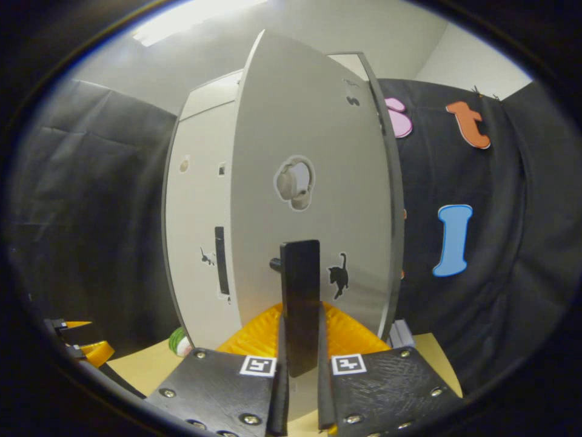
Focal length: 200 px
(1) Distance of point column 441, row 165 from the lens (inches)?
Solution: 19.7 in
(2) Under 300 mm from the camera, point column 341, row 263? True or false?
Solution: true
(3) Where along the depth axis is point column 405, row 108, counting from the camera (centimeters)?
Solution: 54.0 cm
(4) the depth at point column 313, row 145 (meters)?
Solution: 0.148 m
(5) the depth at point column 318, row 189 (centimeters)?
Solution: 14.7 cm
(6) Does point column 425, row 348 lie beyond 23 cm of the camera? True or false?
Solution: true
